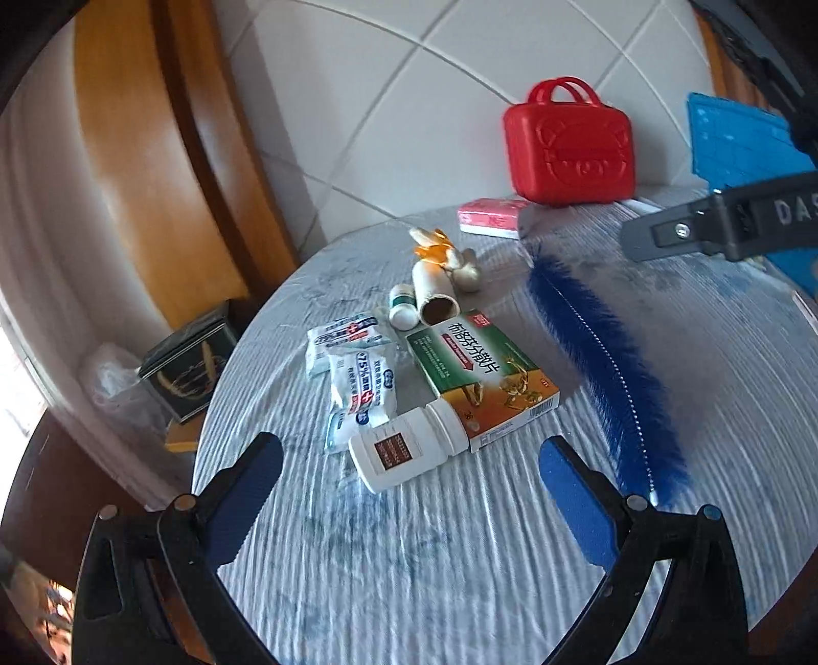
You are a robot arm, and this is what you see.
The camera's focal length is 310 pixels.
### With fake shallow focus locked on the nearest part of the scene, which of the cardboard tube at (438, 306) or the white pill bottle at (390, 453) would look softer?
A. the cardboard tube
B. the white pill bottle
A

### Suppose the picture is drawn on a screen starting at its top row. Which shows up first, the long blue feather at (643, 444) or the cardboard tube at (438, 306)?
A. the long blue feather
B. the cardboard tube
B

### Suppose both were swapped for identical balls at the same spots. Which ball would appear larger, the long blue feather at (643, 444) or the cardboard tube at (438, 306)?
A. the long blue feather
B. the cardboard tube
A

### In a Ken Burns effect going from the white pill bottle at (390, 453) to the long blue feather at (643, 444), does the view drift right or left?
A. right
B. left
A

